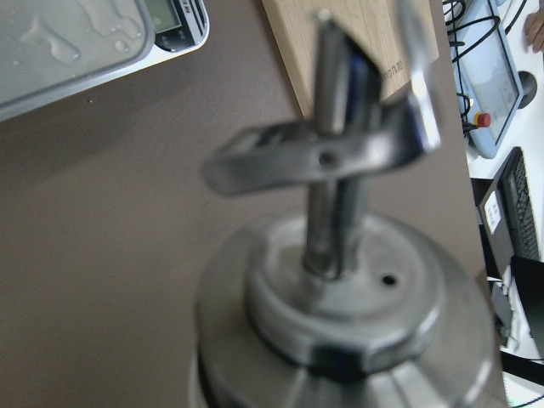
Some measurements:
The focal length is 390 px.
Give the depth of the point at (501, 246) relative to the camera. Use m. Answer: 0.875 m
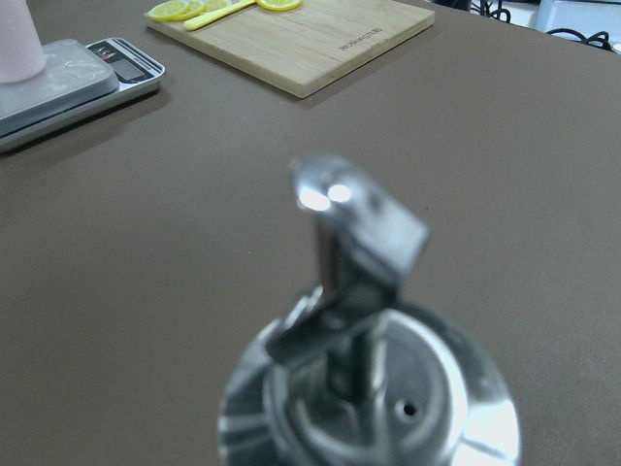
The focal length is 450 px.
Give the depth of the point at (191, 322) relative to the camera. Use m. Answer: 0.287 m
